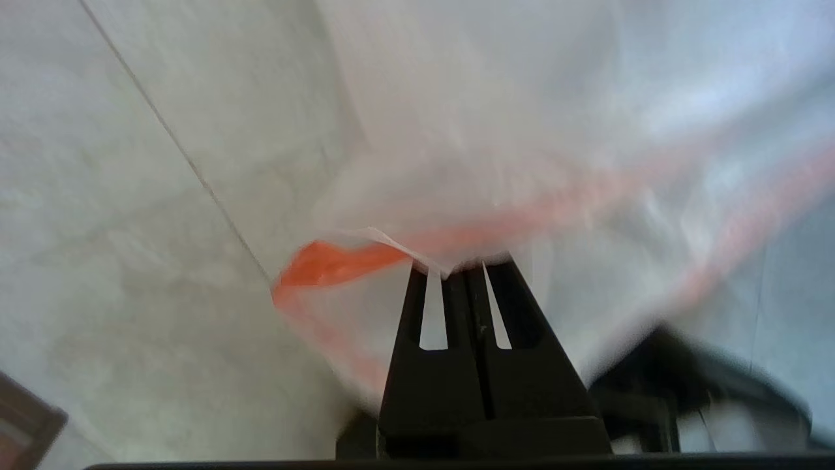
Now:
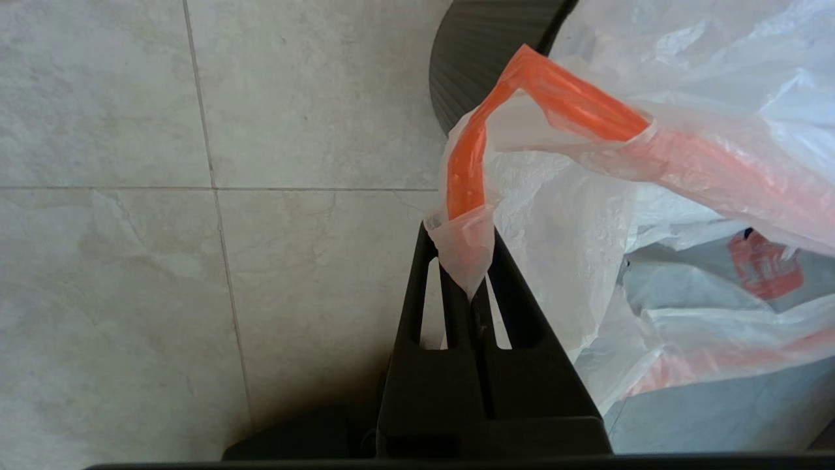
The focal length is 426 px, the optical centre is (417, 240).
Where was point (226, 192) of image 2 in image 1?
[218, 186]
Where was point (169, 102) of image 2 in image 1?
[126, 117]
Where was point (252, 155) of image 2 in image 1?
[223, 137]
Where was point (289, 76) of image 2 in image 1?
[217, 38]
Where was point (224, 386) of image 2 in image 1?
[311, 378]
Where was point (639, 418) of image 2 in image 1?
[785, 277]
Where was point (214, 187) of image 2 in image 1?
[205, 183]
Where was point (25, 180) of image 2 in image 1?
[51, 243]
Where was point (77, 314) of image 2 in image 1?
[155, 351]
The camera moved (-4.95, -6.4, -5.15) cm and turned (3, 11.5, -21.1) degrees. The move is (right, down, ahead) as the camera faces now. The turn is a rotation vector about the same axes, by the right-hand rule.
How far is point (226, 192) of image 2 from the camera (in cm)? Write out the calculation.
In image 1: (218, 186)
Lens distortion: small
Corrected for the turn = (218, 186) rotated by (-3, -11.5, 21.1) degrees = (141, 111)
Shift in x = 141 - 226 = -85 px
Pixels from centre = 141 - 417 = -276 px
Depth = (focal length * move right - pixels from centre * move ahead) / shift = (426 * (-4.95) - (-276) * (-5.15)) / (-85) = (-2108.7 - 1421.4) / (-85) = -3530.1 / (-85) = 41.5 cm
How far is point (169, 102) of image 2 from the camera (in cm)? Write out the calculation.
In image 1: (126, 117)
Lens distortion: small
Corrected for the turn = (126, 117) rotated by (-3, -11.5, 21.1) degrees = (64, -4)
Shift in y = -4 - 102 = -106 px
Pixels from centre = -4 - 240 = -244 px
Depth = (focal length * move down - pixels from centre * move ahead) / shift = (426 * (-6.4) - (-244) * (-5.15)) / (-106) = (-2726.4 - 1256.6) / (-106) = -3983 / (-106) = 37.6 cm
